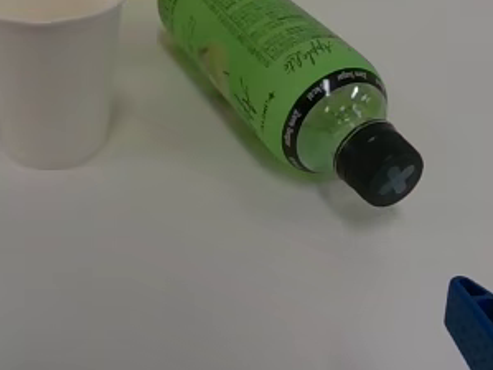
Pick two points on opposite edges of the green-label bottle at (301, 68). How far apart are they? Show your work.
Real size ≈ 5.9 cm
Edges: (247, 122), (335, 35)
Size in the image = √((335 − 247)² + (122 − 35)²) = 124 px
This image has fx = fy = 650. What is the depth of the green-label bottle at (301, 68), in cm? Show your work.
Depth = focal length × real size / size in the image = 650 × 5.9 / 124 = 30.9 cm
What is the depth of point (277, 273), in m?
0.264
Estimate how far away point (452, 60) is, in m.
0.439
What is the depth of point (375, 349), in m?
0.235
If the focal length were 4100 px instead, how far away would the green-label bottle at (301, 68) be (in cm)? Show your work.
Depth = focal length × real size / size in the image = 4100 × 5.9 / 124 = 195.1 cm
